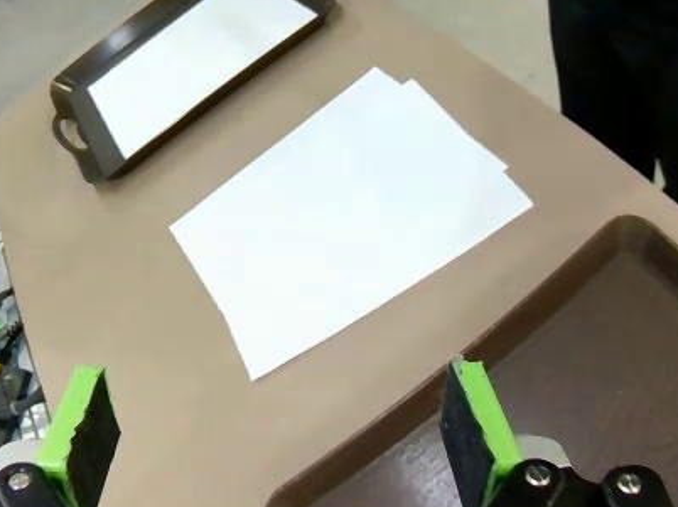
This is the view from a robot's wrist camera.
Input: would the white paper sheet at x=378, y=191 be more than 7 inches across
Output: Yep.
